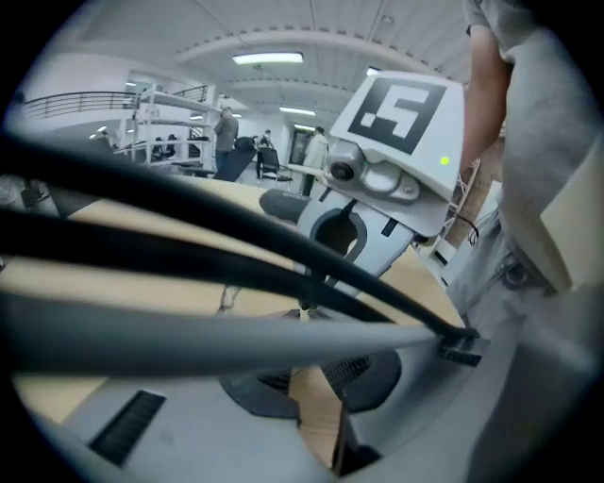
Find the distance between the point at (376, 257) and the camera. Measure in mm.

Around 107 millimetres

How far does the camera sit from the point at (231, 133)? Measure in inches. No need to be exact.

Around 82 inches

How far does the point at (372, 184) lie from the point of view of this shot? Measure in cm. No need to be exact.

Around 10 centimetres

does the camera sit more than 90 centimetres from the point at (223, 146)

Yes

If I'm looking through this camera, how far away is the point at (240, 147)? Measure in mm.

Around 1221 millimetres

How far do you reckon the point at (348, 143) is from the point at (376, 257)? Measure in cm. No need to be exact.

Around 10 centimetres

